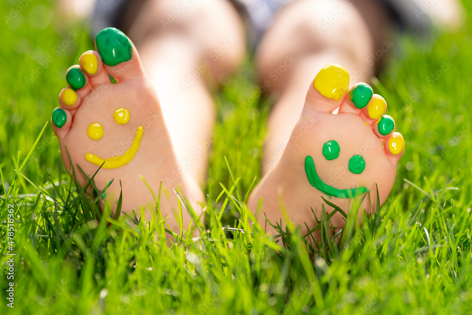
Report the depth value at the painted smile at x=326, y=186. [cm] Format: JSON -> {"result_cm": 47.4}
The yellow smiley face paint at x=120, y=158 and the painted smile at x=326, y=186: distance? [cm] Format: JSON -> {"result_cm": 16.4}
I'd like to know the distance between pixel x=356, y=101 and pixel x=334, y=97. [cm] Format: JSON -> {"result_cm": 1.7}
